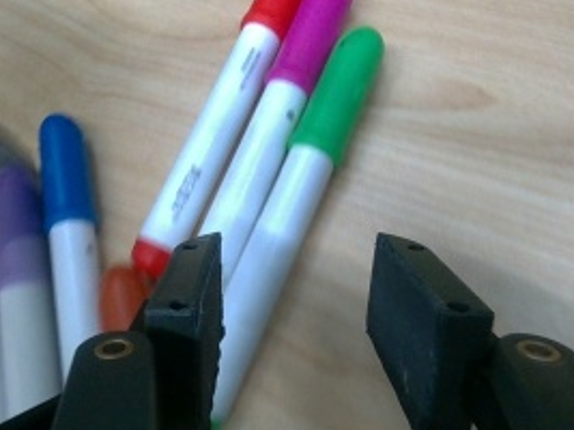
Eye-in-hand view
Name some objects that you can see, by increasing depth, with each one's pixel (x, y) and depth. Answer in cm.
- green marker: [317, 147]; 13.9 cm
- orange marker: [125, 291]; 14.1 cm
- blue marker: [69, 213]; 15.5 cm

